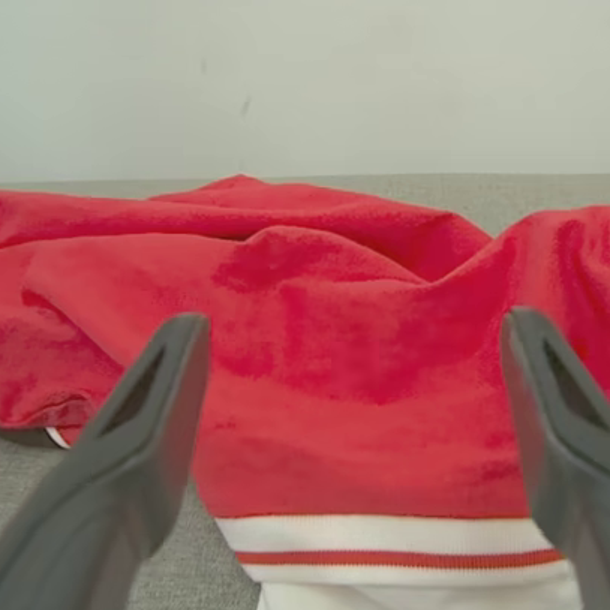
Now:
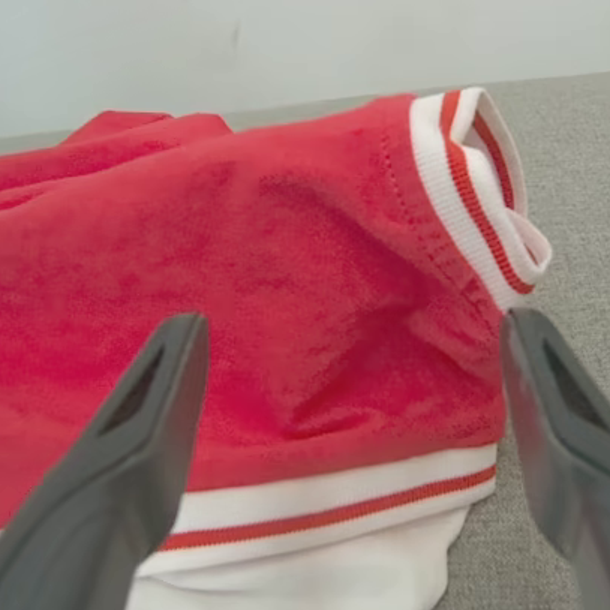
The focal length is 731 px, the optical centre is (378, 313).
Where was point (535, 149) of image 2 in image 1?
hidden
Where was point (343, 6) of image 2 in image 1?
[351, 92]
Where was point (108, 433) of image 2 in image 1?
on the gripper
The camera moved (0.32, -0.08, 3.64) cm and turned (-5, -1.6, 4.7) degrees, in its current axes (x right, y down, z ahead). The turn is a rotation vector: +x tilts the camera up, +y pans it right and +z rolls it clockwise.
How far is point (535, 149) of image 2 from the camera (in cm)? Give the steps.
In image 1: hidden, so can't triangulate
Depth ≈ 33.9 cm
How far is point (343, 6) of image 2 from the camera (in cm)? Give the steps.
In image 1: (351, 92)
Lens distortion: small
With the camera's turn undone = (351, 92) rotated by (5, 1.6, -4.7) degrees = (350, 23)
Shift in y = 23 - 6 = 17 px
Pixels from centre = 23 - 313 = -290 px
Depth = (focal length * move down - pixels from centre * move ahead) / shift = (731 * (-0.08) - (-290) * 3.64) / 17 = (-58.48 - (-1055.6)) / 17 = 997.12 / 17 = 58.7 cm
